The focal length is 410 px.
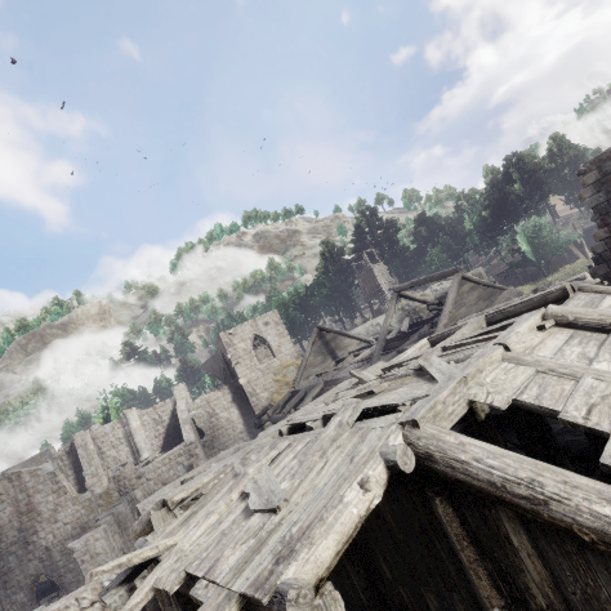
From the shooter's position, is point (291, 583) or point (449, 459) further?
point (449, 459)

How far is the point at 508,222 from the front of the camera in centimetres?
5749

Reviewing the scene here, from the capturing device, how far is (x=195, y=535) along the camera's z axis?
5.95 metres

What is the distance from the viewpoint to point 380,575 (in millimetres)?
6472

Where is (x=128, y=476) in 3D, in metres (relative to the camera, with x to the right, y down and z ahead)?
(-12.64, 12.28, 30.57)

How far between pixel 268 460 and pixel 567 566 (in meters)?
4.34

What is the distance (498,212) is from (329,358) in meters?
40.1

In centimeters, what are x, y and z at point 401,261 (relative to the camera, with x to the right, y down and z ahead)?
(1666, -762, 6995)

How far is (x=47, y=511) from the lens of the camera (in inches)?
1165

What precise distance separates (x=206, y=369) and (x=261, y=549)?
51863 millimetres

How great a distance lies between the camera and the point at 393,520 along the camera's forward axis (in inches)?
233

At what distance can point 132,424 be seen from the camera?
39679 millimetres

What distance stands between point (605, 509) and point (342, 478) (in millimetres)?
2640

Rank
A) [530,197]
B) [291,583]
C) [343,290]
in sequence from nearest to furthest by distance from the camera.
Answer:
[291,583] < [530,197] < [343,290]

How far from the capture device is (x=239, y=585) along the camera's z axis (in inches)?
165

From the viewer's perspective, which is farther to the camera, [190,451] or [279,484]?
[190,451]

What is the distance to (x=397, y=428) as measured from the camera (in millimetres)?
5308

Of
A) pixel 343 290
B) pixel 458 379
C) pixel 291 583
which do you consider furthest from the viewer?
pixel 343 290

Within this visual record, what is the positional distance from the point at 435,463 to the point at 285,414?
22.6 metres

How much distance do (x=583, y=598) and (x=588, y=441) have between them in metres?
5.59

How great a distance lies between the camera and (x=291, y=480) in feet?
18.4

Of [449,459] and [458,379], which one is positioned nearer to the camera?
[449,459]

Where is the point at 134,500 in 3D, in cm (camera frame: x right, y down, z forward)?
(-1179, 1360, 2959)
